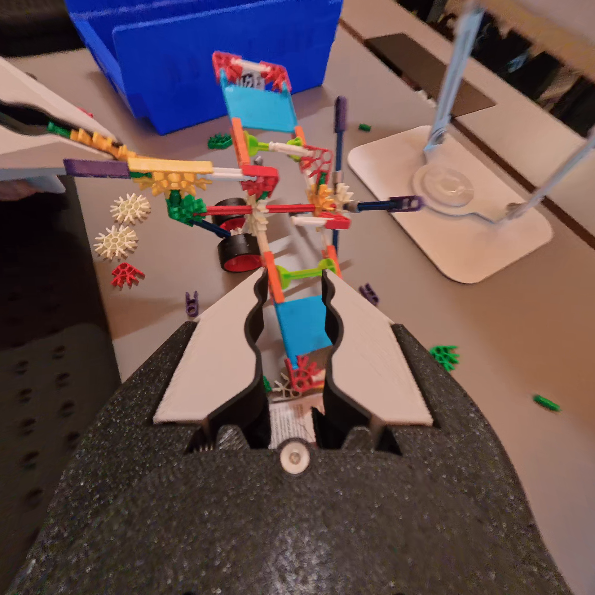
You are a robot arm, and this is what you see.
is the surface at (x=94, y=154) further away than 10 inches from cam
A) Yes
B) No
B) No
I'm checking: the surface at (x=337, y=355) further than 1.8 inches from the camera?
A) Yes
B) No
A) Yes
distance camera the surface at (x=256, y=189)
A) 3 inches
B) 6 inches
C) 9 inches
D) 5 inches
B) 6 inches
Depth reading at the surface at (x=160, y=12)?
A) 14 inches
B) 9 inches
A) 14 inches
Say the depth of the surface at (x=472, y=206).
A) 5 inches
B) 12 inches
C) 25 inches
B) 12 inches
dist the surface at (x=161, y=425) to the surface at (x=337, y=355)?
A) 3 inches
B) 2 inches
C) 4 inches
B) 2 inches
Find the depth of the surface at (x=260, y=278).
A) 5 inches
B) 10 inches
A) 5 inches
